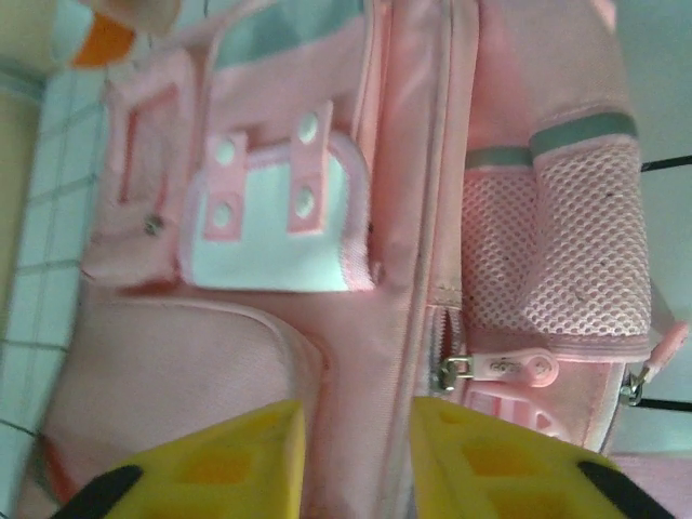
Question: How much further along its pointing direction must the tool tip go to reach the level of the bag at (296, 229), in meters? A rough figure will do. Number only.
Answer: 0.10

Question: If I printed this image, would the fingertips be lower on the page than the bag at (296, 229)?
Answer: yes

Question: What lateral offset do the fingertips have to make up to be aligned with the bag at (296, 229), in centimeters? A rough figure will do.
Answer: left: 2

